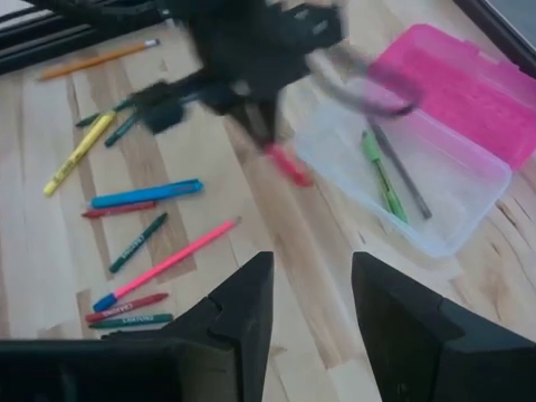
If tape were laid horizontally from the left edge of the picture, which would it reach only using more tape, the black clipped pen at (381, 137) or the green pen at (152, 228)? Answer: The black clipped pen.
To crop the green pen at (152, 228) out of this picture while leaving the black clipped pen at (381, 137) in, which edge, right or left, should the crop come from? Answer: Left.
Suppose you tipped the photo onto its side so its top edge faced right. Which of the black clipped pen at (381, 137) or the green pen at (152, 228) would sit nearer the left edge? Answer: The green pen.
